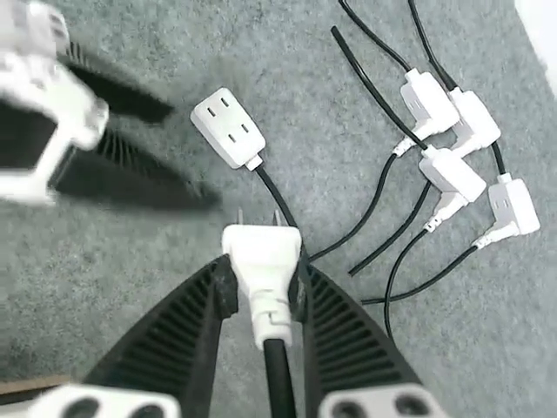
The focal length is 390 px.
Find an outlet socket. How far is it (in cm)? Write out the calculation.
Location: (227, 128)
Opposite edges: (205, 99), (251, 158)
Size in pixels = √((251 - 205)² + (158 - 99)²) = 75 px
Physical size ≈ 4.9 cm
Distance = focal length × physical size / size in pixels = 390 × 4.9 / 75 = 25.5 cm
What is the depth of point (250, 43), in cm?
29.8
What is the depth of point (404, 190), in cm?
34.4
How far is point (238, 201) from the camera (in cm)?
28.7
